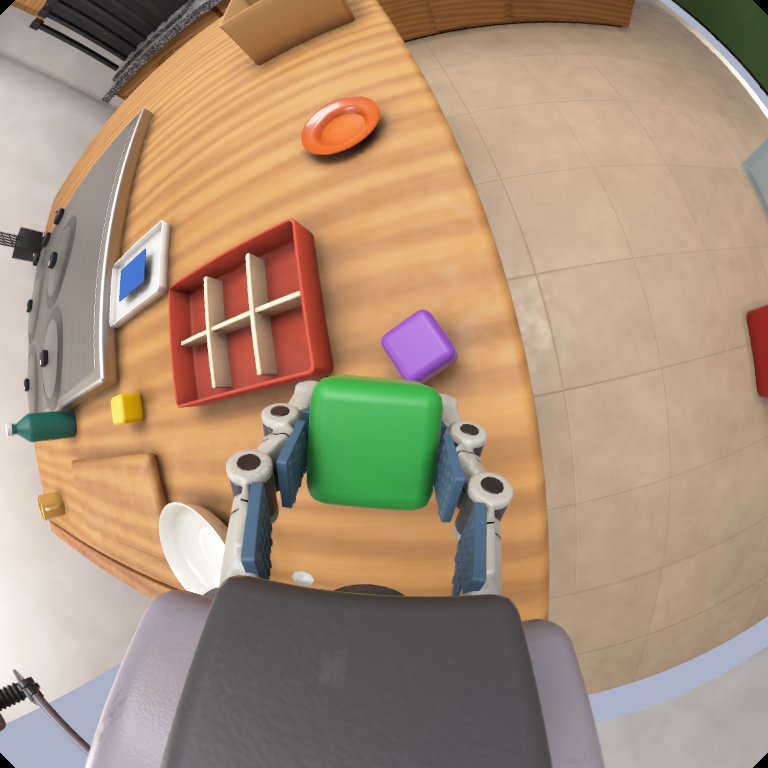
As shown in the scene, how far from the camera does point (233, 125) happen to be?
395 millimetres

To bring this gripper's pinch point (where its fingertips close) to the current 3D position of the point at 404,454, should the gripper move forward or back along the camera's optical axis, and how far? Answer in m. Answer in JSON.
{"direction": "back", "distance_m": 0.027}

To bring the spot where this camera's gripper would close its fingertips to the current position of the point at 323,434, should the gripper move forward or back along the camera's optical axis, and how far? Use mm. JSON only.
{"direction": "back", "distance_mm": 27}

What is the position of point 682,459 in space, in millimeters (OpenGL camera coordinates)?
(1218, -308, -880)

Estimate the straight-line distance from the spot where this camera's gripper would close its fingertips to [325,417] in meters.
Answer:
0.033

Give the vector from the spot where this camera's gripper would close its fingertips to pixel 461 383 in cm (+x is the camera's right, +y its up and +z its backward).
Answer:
(7.7, 2.0, -15.5)

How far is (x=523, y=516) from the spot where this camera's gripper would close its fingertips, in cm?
22.5

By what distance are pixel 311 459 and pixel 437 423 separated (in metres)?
0.048

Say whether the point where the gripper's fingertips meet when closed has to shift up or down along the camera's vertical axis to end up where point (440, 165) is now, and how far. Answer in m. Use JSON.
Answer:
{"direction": "up", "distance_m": 0.260}

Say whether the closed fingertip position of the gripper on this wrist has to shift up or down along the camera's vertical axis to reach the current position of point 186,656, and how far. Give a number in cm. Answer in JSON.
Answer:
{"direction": "down", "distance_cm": 2.0}

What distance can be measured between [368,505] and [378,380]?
0.156 feet

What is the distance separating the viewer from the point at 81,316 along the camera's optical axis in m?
0.478

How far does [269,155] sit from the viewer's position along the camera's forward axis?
36.5 cm

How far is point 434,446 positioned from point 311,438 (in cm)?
4.5

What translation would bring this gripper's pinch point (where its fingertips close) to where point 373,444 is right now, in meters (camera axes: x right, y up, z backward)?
(0.001, -0.002, 0.027)

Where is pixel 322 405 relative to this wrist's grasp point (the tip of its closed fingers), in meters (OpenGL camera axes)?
(-0.017, 0.012, 0.028)

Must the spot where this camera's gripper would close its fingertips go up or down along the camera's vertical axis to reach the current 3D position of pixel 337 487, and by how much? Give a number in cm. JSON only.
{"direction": "down", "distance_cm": 1.9}

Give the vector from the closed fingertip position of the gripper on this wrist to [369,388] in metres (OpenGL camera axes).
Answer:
(-0.001, 0.017, 0.026)

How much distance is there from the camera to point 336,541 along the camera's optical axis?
33.6cm

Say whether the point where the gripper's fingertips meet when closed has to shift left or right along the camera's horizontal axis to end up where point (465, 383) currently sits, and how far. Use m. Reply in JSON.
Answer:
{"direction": "right", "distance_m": 0.080}
